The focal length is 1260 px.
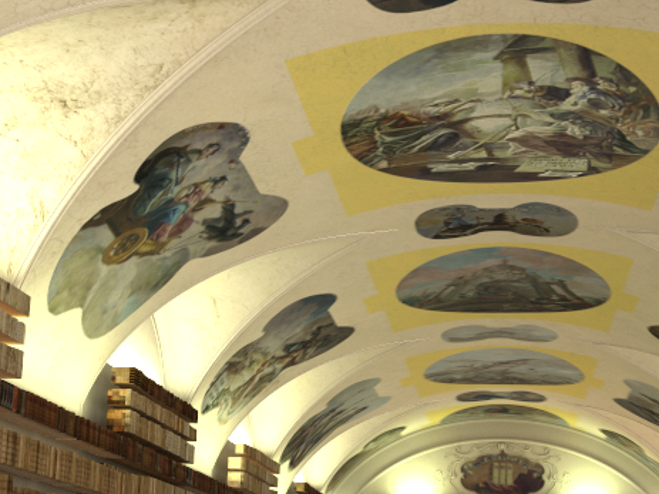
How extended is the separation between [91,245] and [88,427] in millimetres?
2385

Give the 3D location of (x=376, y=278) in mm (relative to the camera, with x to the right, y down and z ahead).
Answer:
(798, 545, 21776)

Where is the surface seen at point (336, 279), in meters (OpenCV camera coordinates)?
(0.11, 0.55, 21.15)

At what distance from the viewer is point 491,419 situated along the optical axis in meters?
38.1

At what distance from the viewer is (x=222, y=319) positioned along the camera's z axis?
2087 cm

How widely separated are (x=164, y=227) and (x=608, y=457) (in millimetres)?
24706

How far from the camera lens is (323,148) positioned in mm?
15813

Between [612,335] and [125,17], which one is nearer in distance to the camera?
[125,17]

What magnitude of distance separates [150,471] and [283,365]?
19.7 feet

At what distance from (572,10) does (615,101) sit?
221cm

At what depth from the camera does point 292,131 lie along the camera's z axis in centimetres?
1507

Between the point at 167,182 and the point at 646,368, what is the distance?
15.1 meters

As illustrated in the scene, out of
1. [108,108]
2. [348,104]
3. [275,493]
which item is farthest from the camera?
[275,493]

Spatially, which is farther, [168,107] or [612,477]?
[612,477]

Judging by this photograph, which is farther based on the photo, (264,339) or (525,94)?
(264,339)

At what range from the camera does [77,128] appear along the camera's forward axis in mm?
13237

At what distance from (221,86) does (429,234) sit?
23.7ft

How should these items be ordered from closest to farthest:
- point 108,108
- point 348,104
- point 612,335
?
point 108,108 < point 348,104 < point 612,335

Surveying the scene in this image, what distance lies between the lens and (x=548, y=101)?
14.9 m

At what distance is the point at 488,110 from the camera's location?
1529cm

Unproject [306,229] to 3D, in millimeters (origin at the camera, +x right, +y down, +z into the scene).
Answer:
(-337, -241, 18386)

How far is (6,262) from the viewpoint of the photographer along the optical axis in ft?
45.6

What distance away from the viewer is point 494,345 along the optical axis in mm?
28119
